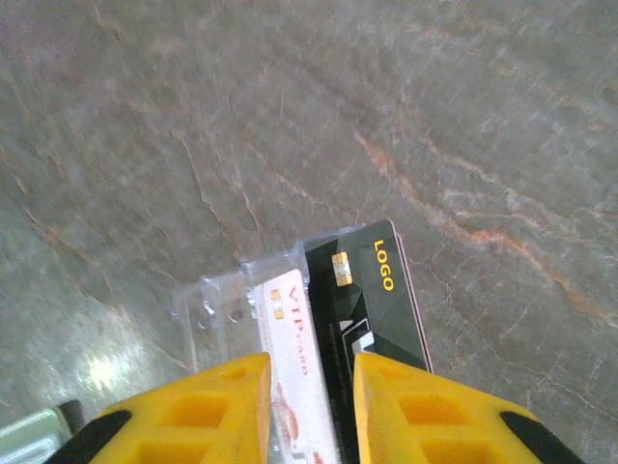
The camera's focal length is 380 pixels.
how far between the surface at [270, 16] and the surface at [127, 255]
Straight-line distance, the surface at [270, 16] to the surface at [127, 255]: 18.2 centimetres.
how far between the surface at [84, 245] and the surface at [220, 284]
Straight-line distance, the surface at [84, 245] to the surface at [220, 284]: 9.1 centimetres.
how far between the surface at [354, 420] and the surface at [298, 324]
Straight-line distance, the surface at [354, 420] to the surface at [298, 324]: 3.7 centimetres.
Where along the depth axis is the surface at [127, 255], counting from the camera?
As far as I can tell, the surface at [127, 255] is 22.9 centimetres from the camera.
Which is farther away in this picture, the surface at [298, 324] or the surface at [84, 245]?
Between the surface at [298, 324] and the surface at [84, 245], the greater distance from the camera belongs to the surface at [84, 245].
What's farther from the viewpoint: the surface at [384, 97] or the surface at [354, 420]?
Of the surface at [384, 97] and the surface at [354, 420], the more distant from the viewpoint is the surface at [384, 97].
